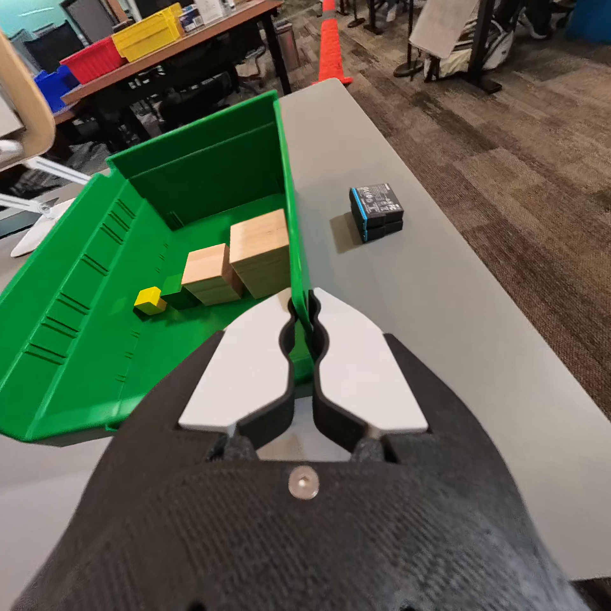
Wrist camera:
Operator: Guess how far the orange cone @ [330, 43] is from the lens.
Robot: 223.1 centimetres
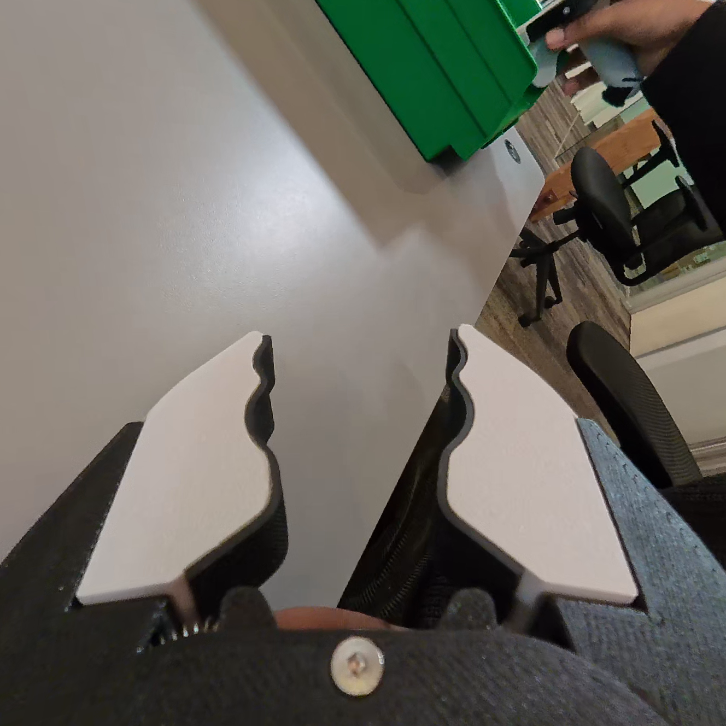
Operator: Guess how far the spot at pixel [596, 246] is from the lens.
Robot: 195.1 centimetres
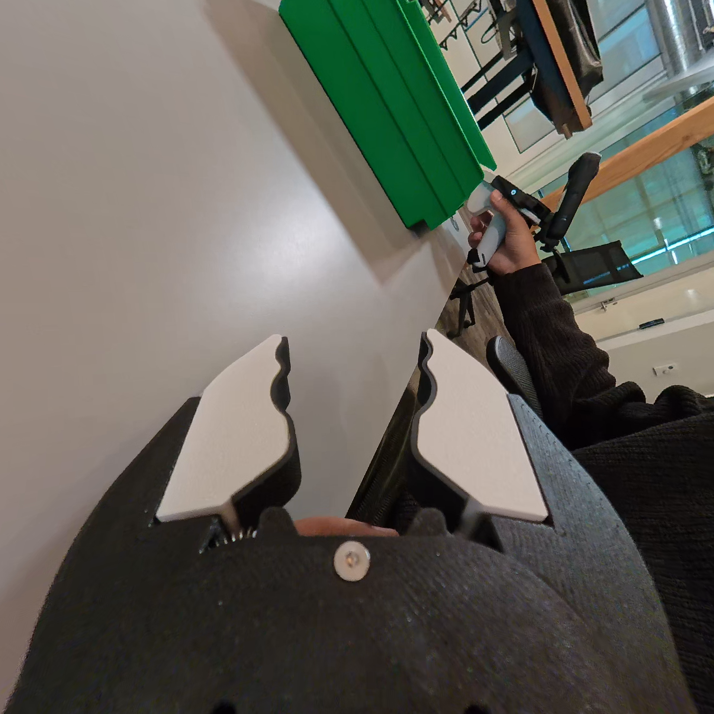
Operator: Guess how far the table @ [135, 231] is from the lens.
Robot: 13.8 centimetres
